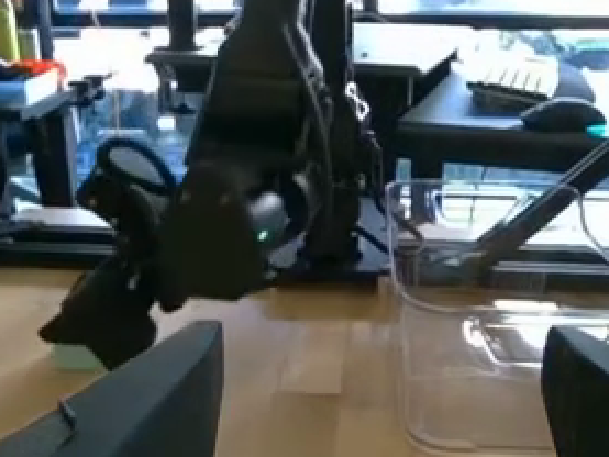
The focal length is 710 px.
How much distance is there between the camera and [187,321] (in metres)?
0.639

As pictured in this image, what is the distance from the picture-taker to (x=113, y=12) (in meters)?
3.264

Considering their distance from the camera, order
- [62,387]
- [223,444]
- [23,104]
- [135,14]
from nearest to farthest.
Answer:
1. [223,444]
2. [62,387]
3. [23,104]
4. [135,14]

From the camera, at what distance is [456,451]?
1.549 ft

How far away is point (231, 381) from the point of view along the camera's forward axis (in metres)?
0.549

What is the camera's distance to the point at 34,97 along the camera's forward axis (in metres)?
2.036

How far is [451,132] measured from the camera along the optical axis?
1.061m

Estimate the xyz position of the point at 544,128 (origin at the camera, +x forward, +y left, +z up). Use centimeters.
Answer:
(104.2, -35.2, 14.7)

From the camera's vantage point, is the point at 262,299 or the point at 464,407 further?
the point at 262,299

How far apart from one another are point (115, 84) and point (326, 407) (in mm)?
2495

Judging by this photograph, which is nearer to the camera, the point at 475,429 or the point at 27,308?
the point at 475,429

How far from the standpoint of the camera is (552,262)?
28.02 inches

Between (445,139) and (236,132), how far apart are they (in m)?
0.670

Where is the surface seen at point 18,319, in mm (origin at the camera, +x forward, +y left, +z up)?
(638, 256, -82)

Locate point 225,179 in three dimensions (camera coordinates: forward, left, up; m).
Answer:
(0.396, 0.044, 0.027)

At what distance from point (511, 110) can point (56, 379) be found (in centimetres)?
84.5

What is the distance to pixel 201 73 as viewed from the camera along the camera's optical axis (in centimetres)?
118.3

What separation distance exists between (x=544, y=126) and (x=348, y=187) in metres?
0.511

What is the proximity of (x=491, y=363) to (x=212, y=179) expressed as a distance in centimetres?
29.0

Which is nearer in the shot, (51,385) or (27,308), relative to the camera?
(51,385)

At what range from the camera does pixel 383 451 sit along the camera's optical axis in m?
0.471

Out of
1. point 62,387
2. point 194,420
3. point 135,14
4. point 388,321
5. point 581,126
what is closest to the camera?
point 194,420

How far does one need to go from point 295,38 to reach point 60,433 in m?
0.396
